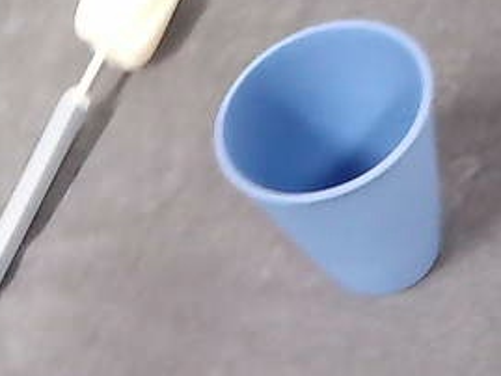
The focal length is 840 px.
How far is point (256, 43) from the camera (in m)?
0.490
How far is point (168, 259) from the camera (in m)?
0.452
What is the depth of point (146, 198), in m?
0.477
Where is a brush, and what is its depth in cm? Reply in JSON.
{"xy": [64, 131], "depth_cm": 50.8}
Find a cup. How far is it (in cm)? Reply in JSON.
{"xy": [338, 151], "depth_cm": 38.5}
